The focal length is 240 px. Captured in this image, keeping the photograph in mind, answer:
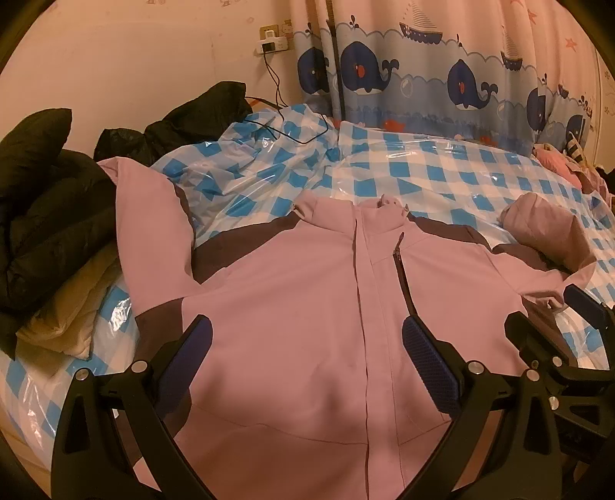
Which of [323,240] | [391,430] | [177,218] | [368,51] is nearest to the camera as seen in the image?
[391,430]

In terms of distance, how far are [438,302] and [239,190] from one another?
42.4 cm

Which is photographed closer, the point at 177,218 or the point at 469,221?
the point at 177,218

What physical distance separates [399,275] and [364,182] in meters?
0.32

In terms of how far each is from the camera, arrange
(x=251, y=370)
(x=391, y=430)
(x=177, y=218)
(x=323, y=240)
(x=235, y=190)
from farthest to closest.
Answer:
1. (x=235, y=190)
2. (x=323, y=240)
3. (x=177, y=218)
4. (x=251, y=370)
5. (x=391, y=430)

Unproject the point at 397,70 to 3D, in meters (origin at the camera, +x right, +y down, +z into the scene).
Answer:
(0.346, -0.672, 0.638)

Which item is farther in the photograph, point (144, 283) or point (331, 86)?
point (331, 86)

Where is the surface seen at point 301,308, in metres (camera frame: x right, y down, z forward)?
(-0.002, 0.063, 0.265)

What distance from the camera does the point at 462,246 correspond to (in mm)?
320

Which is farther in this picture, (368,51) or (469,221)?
(368,51)

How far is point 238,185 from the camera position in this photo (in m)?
0.48

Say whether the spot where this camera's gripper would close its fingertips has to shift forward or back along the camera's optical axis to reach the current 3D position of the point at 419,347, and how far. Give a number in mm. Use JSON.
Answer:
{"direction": "back", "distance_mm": 42}

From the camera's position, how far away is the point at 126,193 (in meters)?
0.25

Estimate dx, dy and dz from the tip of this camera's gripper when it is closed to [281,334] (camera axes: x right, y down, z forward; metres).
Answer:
(-0.023, 0.050, 0.107)

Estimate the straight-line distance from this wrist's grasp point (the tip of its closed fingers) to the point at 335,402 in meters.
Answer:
0.12

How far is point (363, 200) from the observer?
515mm

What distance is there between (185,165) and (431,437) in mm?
566

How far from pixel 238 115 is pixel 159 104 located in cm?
35.5

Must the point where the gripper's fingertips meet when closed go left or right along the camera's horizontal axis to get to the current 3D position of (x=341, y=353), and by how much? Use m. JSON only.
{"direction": "right", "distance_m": 0.039}

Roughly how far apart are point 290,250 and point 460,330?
0.813 feet

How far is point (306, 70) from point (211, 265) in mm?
858

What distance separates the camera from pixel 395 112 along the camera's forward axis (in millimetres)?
771

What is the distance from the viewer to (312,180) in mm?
564

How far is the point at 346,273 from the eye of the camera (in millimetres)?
311

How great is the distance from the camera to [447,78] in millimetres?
618

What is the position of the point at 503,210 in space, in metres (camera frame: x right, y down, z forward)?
(0.472, -0.100, 0.411)

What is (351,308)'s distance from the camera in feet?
0.88
